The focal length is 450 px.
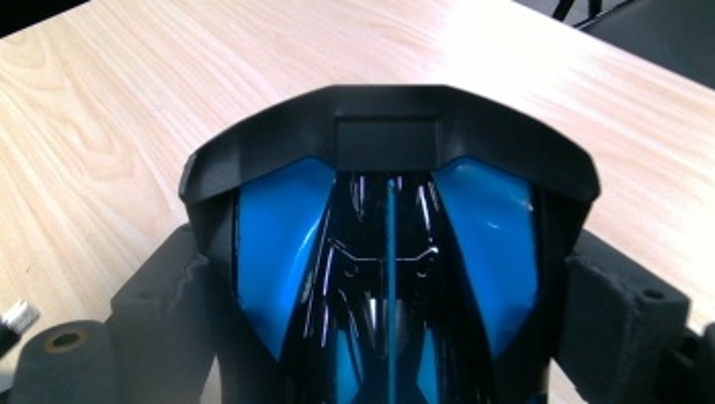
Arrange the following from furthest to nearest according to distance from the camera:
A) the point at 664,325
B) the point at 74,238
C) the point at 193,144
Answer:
the point at 193,144
the point at 74,238
the point at 664,325

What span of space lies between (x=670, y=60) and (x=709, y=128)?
0.529 metres

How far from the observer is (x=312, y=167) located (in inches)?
3.00

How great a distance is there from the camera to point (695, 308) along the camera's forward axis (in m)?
0.234

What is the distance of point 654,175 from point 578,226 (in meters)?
0.255

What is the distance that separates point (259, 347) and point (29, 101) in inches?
14.74

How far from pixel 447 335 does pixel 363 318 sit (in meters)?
0.015

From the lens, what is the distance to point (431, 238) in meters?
0.077

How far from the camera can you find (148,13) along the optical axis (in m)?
0.410

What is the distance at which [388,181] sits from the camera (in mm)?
77

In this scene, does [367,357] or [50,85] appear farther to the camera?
[50,85]

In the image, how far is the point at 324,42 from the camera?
377mm

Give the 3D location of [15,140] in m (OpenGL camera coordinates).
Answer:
(-0.253, 0.046, -0.314)

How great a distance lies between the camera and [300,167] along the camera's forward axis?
3.01 inches

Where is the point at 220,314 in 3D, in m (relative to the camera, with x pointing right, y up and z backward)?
(-0.024, -0.020, -0.076)

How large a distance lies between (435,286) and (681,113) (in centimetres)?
32.9

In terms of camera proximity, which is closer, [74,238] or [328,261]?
[328,261]

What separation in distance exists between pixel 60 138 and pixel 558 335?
0.352 m

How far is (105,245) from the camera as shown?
26.0 cm

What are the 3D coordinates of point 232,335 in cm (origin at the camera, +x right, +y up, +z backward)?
(-2.2, -2.3, -7.5)

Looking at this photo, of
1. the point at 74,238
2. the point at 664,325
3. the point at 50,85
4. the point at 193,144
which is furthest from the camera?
the point at 50,85

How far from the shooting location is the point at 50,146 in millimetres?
310

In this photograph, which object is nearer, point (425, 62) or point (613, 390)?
point (613, 390)
